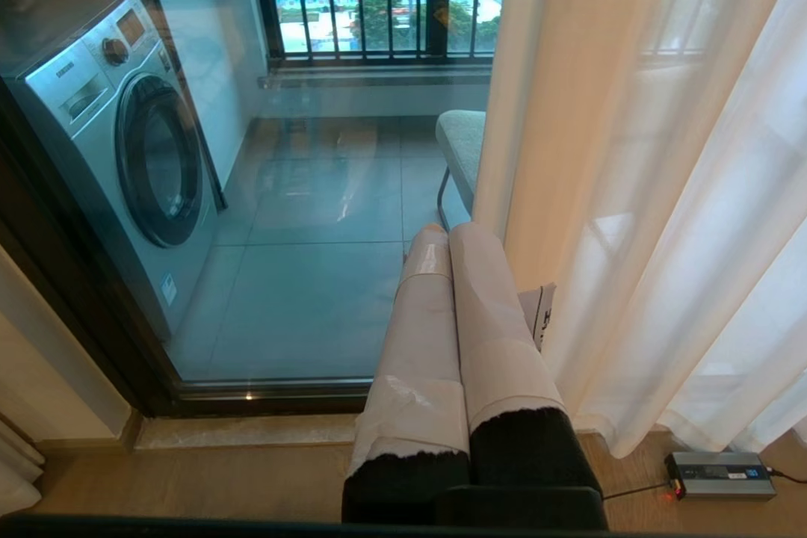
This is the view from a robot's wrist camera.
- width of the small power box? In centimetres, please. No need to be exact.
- around 11 centimetres
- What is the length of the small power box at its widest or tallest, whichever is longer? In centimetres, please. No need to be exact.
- around 23 centimetres
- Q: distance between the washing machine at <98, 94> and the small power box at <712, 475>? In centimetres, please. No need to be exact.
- around 150 centimetres
